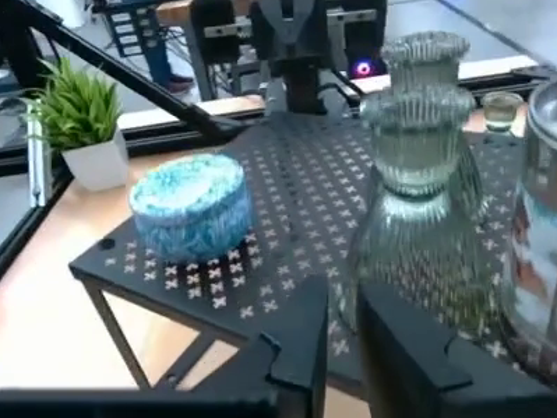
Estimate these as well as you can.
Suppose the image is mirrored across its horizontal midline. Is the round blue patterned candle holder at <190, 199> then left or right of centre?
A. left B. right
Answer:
A
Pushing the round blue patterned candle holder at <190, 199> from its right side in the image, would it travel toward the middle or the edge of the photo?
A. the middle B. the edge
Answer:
B
